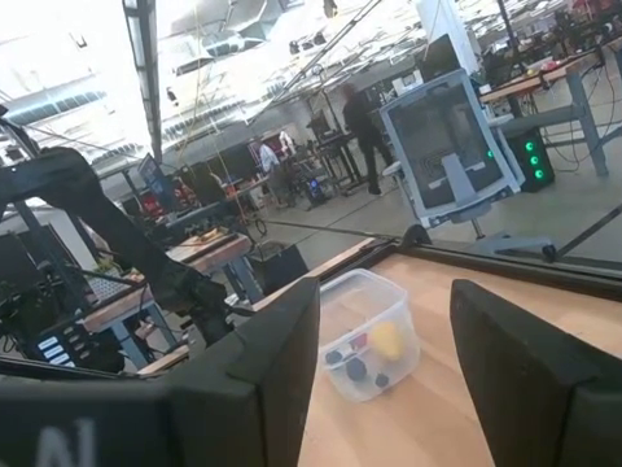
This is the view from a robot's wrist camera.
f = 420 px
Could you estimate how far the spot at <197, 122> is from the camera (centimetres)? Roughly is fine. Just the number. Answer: 503
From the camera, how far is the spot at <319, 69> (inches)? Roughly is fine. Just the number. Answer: 199
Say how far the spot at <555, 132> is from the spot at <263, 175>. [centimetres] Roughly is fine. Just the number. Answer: 319
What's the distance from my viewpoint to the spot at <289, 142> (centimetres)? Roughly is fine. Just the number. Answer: 515
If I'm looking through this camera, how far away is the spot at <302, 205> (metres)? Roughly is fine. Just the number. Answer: 5.24
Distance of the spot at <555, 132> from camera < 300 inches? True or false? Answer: True.
